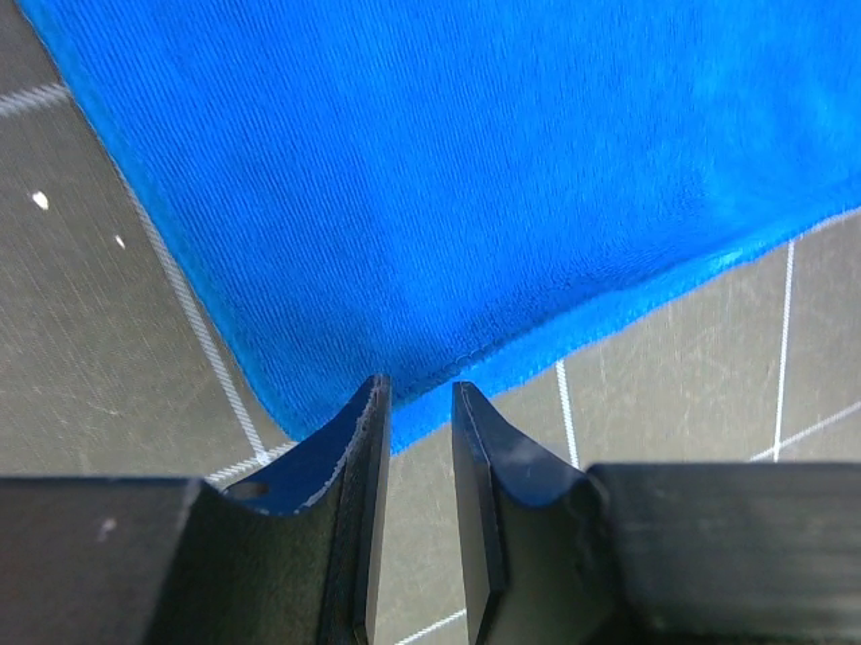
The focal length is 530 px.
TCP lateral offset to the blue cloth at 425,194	Right 0.2 centimetres.
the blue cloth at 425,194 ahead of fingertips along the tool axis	3.9 centimetres.
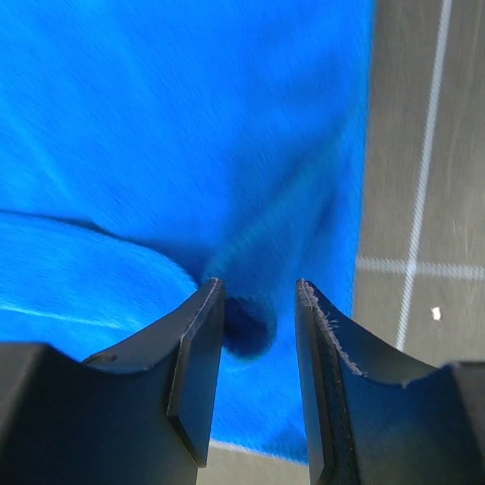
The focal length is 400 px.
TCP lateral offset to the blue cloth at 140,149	Left 5.2 centimetres.
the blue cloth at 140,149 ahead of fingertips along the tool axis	5.9 centimetres.
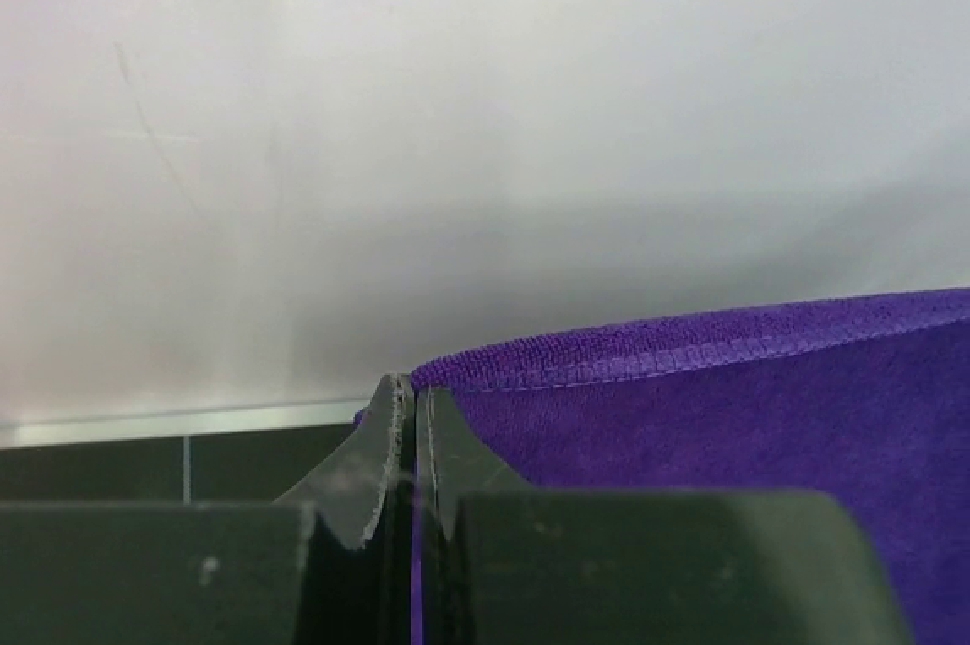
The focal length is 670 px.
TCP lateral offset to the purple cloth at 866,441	Right 14.7 centimetres.
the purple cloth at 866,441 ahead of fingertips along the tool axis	2.5 centimetres.
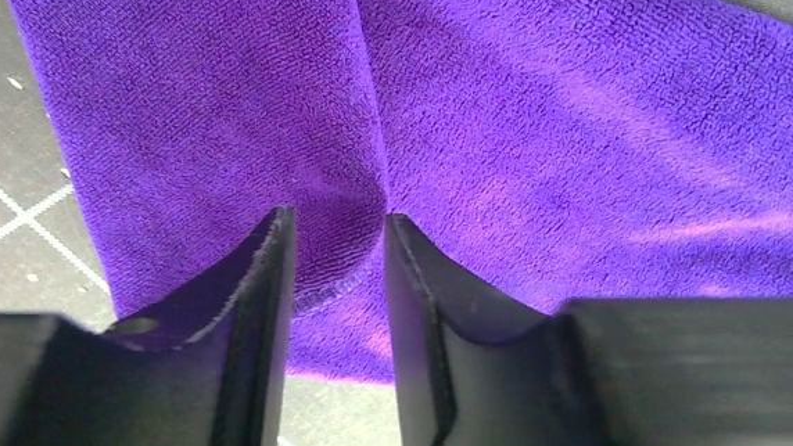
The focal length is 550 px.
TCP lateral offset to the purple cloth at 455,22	Right 3.2 centimetres.
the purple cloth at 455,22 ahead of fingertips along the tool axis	3.9 centimetres.
